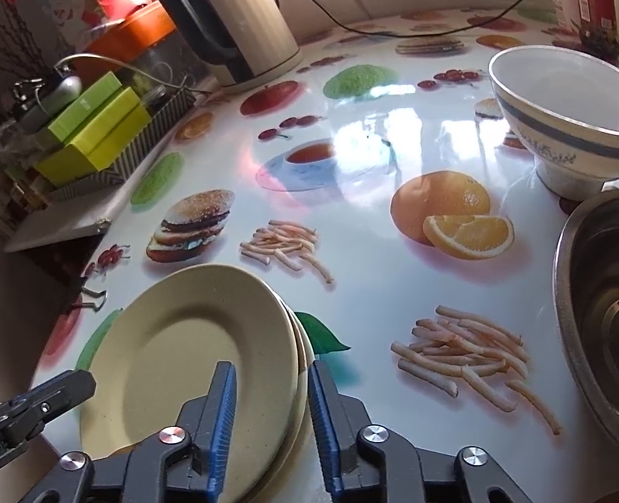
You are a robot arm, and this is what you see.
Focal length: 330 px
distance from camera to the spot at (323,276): 19.6 cm
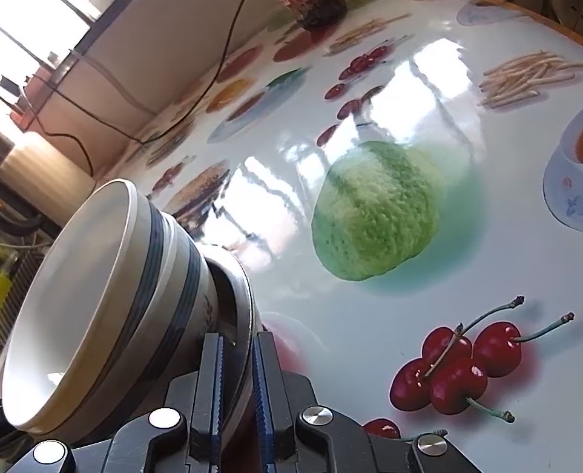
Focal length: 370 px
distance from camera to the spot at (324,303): 16.4 cm
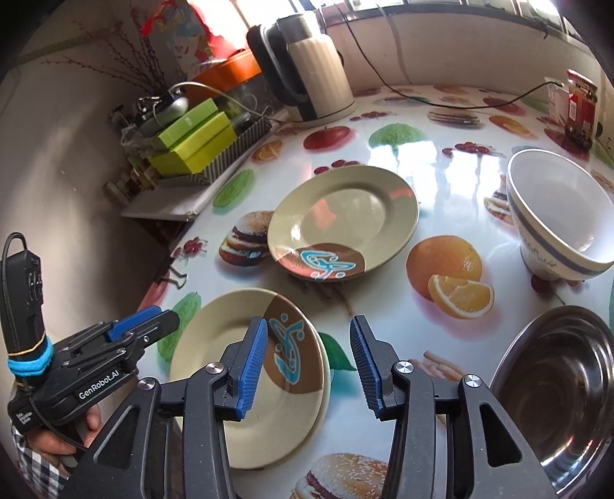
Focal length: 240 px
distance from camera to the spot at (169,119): 39.9 cm
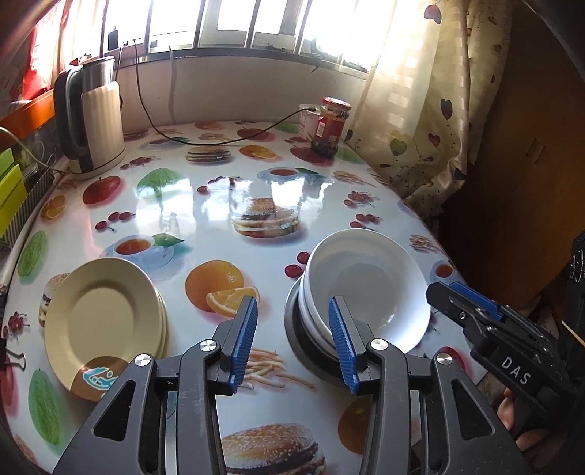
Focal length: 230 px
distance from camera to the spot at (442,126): 50.1 cm
